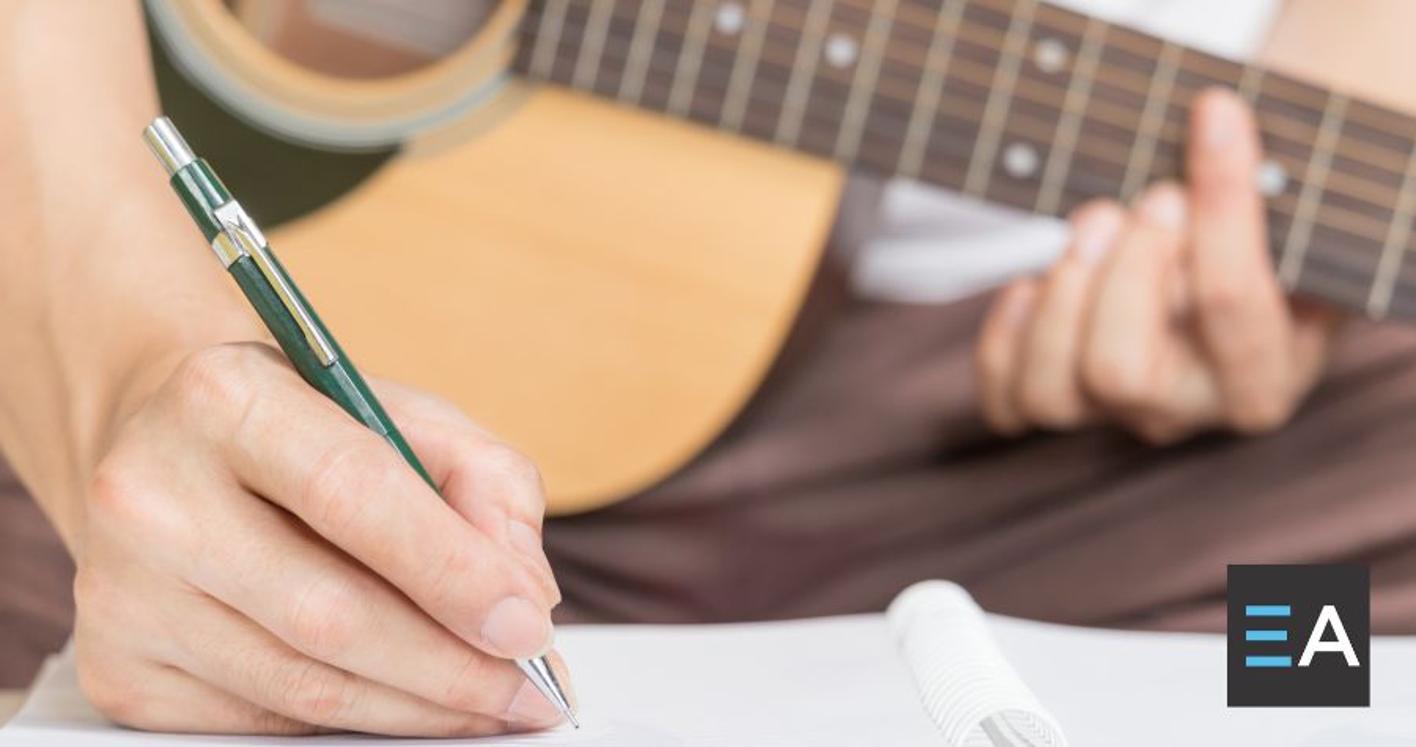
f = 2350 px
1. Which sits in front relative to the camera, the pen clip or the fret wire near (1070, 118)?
The pen clip.
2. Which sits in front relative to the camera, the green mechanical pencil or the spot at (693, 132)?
The green mechanical pencil.
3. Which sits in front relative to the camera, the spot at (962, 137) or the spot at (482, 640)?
The spot at (482, 640).
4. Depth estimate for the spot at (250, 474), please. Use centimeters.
40.4cm.
